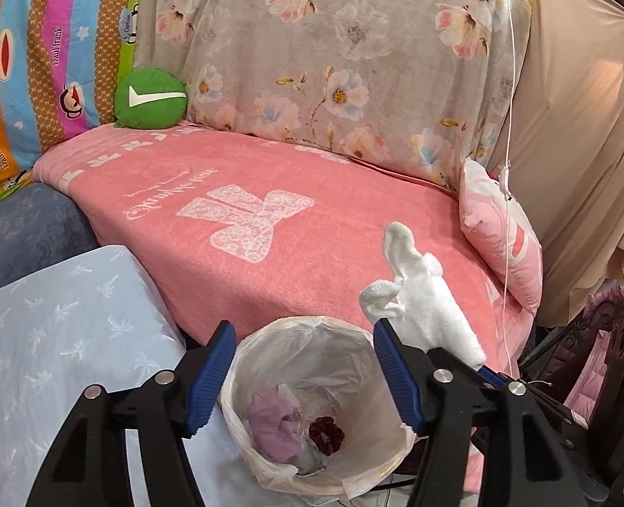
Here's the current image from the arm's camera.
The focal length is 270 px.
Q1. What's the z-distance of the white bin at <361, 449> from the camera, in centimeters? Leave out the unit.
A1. 33.9

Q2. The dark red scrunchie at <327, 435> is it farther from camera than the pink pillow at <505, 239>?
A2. No

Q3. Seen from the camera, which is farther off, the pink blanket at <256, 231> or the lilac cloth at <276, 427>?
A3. pink blanket

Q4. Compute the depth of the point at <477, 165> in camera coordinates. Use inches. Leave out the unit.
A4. 27.7

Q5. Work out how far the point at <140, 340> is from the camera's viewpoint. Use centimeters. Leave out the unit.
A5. 30.7

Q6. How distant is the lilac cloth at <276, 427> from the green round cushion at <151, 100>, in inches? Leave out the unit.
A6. 48.3

